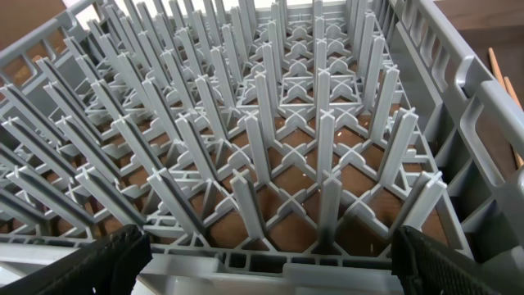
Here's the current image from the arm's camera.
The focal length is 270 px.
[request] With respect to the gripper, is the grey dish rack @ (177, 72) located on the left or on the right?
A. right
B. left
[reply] B
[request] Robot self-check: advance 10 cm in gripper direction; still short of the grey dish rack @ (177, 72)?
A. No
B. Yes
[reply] B
